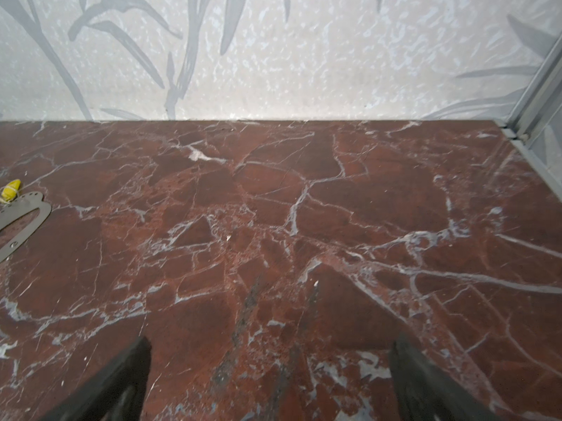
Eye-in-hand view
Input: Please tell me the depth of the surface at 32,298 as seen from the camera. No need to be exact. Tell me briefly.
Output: Depth: 22 cm.
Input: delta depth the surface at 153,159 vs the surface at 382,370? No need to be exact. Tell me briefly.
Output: Roughly 19 cm farther from the camera.
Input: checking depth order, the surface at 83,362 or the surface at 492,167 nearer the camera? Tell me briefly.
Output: The surface at 83,362.
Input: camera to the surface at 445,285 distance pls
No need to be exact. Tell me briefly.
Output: 21 cm from the camera.
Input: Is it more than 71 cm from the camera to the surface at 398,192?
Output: no
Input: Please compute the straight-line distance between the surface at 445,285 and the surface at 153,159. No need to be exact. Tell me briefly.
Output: About 39 cm.
